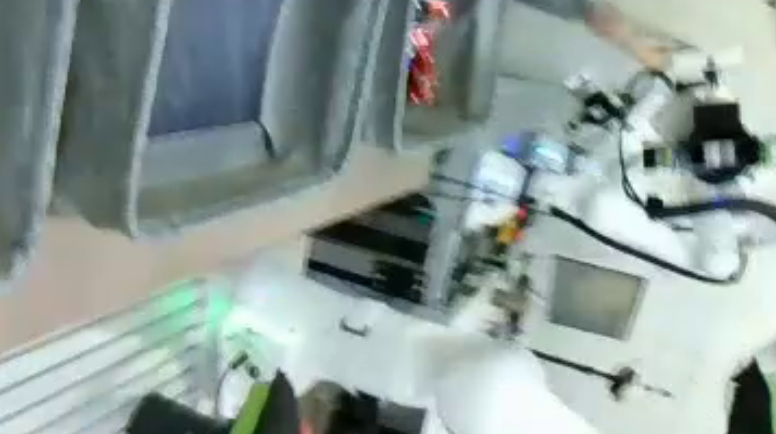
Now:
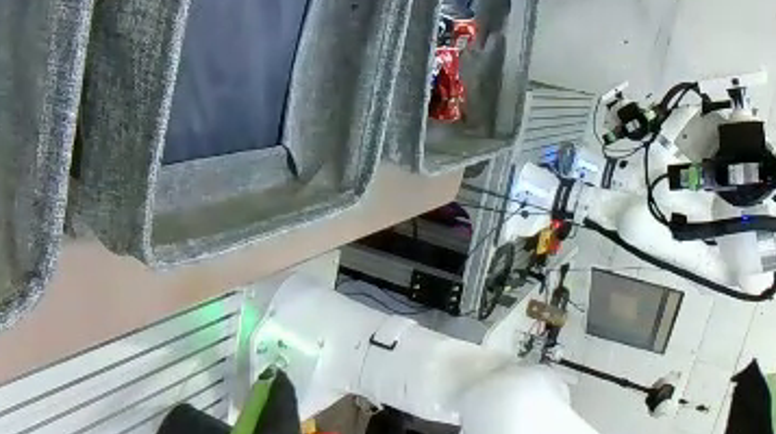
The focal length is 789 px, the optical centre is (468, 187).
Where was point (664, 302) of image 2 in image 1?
[627, 289]
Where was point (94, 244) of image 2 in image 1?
[75, 218]
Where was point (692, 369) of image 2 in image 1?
[655, 356]
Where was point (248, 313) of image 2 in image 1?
[216, 300]
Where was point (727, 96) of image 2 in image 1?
[701, 78]
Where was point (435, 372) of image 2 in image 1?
[409, 357]
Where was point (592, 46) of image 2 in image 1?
[554, 35]
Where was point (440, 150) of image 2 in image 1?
[414, 130]
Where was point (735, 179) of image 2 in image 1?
[711, 160]
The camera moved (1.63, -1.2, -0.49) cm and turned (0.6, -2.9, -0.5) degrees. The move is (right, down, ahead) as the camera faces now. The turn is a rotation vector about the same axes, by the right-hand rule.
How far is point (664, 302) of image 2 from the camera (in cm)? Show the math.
Same point in image 1: (627, 289)
Lens distortion: small
Corrected for the turn = (627, 289) rotated by (-0.6, 2.9, 0.5) degrees = (668, 300)
Shift in x = 668 - 664 = 4 px, too small to triangulate
Depth by eye ≈ 311.3 cm
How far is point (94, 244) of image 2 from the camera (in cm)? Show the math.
Same point in image 1: (75, 218)
Lens distortion: too large to triangulate
Depth by eye ≈ 46.5 cm
